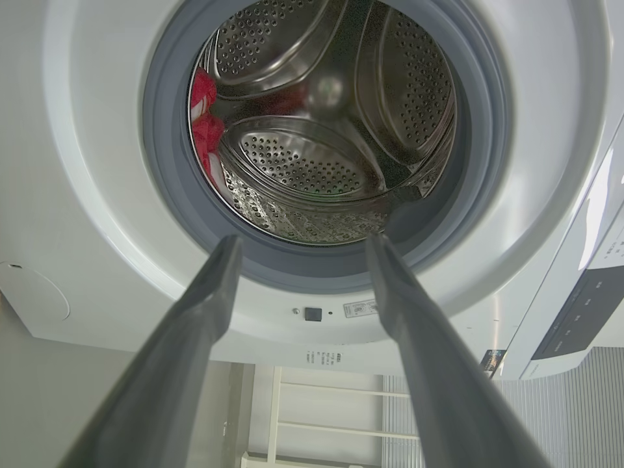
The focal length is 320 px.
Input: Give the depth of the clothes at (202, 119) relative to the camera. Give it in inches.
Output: Depth: 19.3 inches.
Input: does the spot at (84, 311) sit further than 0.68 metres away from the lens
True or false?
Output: False.
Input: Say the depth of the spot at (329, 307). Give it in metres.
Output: 0.420 metres or so.
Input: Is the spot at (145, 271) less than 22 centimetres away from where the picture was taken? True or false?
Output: False.
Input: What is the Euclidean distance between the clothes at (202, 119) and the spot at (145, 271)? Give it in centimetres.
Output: About 24.5 centimetres.
